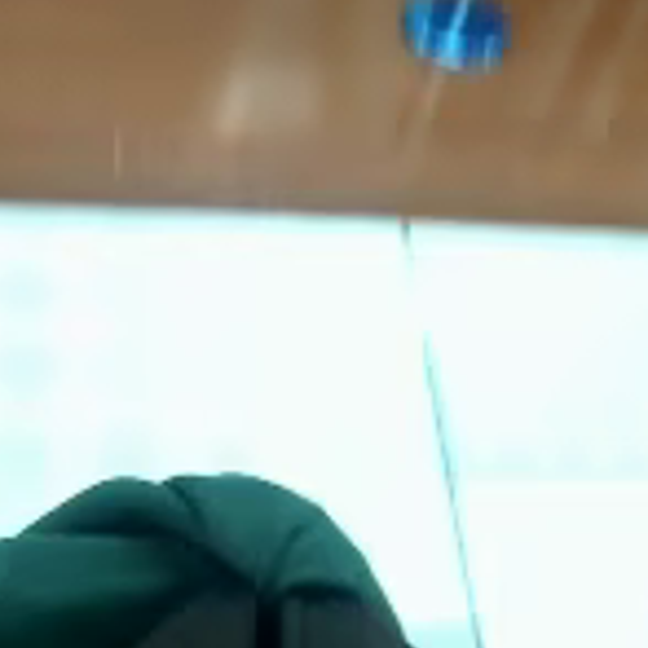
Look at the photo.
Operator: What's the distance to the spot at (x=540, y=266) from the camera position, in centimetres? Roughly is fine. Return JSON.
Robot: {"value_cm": 92}
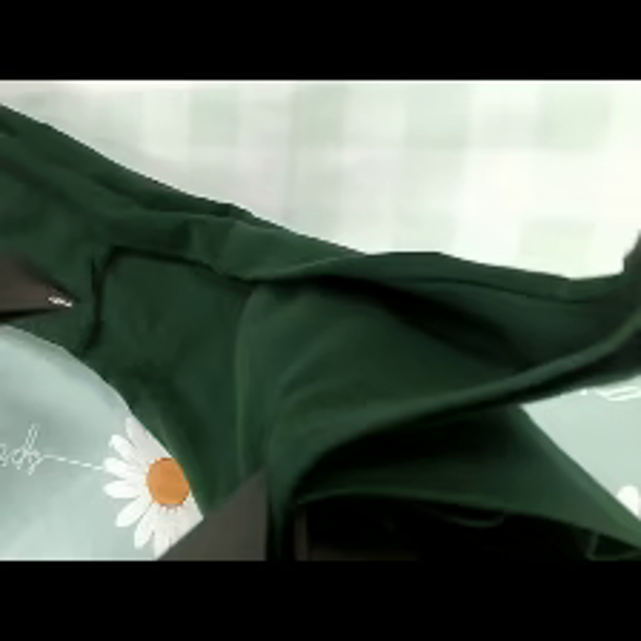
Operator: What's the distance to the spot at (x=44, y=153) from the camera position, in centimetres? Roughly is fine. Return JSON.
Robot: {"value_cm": 51}
